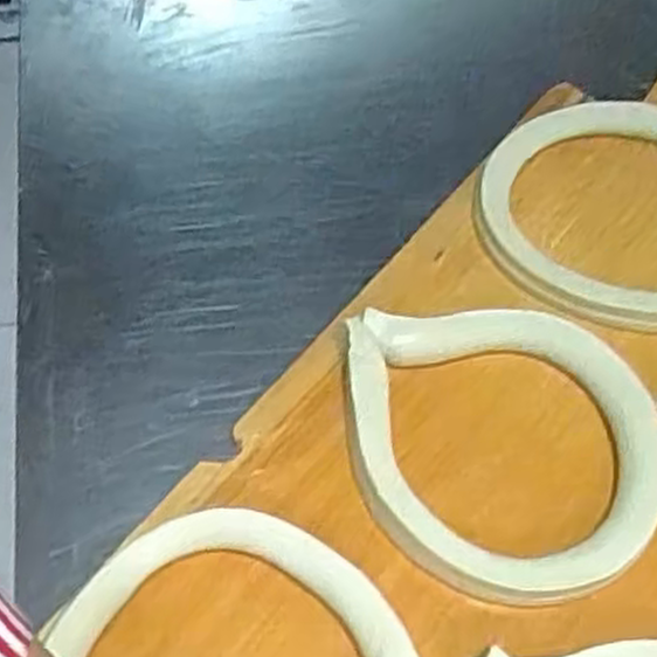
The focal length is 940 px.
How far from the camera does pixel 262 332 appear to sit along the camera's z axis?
0.528m

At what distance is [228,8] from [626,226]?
0.334 metres

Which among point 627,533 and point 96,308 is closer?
point 627,533

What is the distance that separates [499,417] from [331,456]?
94 mm

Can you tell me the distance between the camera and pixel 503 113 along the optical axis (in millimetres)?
772

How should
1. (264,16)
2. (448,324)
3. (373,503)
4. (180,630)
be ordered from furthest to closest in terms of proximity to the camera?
(264,16)
(448,324)
(373,503)
(180,630)

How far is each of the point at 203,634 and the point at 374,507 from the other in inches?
4.05

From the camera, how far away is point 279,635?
421 millimetres

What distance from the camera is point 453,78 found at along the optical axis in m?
0.748

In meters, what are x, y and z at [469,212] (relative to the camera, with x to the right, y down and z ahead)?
(0.088, -0.073, 0.595)

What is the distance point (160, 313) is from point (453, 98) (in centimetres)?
33.0

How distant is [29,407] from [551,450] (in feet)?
0.891

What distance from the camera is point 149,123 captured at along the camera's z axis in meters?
0.654

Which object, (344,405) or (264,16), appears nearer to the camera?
(344,405)

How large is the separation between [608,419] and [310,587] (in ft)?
0.590

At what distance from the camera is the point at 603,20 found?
796 mm

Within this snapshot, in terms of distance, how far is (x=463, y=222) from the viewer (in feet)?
1.939

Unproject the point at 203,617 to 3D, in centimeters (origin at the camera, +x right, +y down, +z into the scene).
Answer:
(-5.6, 13.1, 42.3)

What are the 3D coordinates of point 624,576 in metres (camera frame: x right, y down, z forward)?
(0.139, 0.117, 0.450)

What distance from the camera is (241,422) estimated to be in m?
0.490

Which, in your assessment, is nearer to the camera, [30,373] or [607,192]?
[30,373]

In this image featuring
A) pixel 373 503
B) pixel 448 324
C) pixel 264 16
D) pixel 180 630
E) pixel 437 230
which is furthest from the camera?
pixel 264 16

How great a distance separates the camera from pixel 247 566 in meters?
0.433
